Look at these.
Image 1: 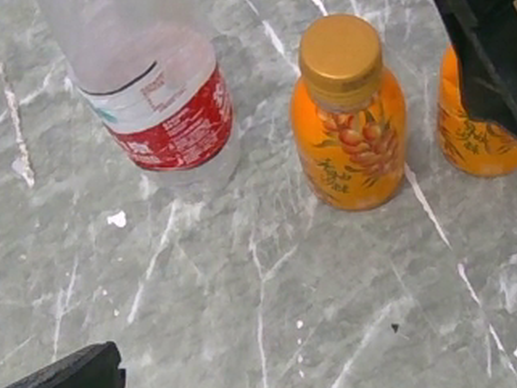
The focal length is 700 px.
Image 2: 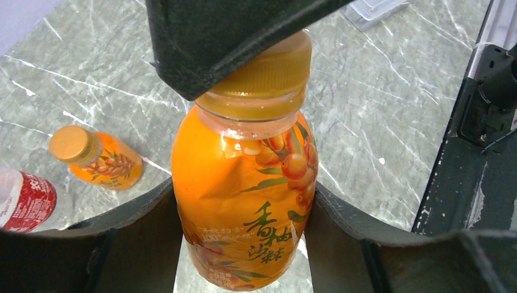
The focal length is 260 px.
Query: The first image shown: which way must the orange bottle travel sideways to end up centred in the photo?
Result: Left.
